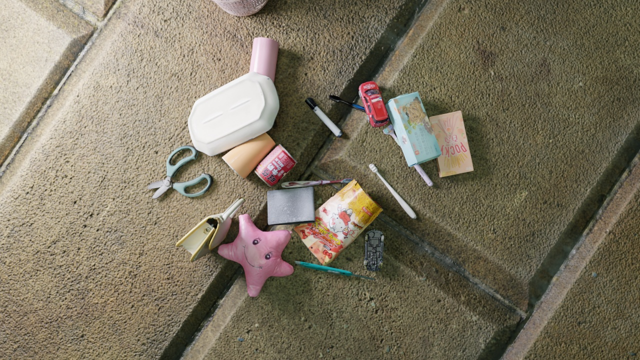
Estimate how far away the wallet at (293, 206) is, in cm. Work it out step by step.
Opposite edges: (267, 206), (314, 206)
Actual size ≈ 11.9 cm
Size in the image = 314 − 267 = 47 px
Focal length ≈ 460 px
Distance = focal length × actual size ÷ size in the image = 460 × 11.9 ÷ 47 = 116.5 cm
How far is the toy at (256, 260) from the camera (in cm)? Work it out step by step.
Opposite edges: (241, 214), (286, 276)
Actual size ≈ 19.1 cm
Size in the image = √((286 − 241)² + (276 − 214)²) = 77 px
Distance = focal length × actual size ÷ size in the image = 460 × 19.1 ÷ 77 = 114.1 cm
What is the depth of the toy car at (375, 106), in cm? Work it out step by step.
Opposite edges: (366, 81), (381, 126)
Actual size ≈ 12.0 cm
Size in the image = √((381 − 366)² + (126 − 81)²) = 47 px
Distance = focal length × actual size ÷ size in the image = 460 × 12.0 ÷ 47 = 117.4 cm
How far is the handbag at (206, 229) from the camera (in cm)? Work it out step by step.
Opposite edges: (186, 250), (244, 199)
Actual size ≈ 18.5 cm
Size in the image = √((244 − 186)² + (250 − 199)²) = 77 px
Distance = focal length × actual size ÷ size in the image = 460 × 18.5 ÷ 77 = 110.5 cm
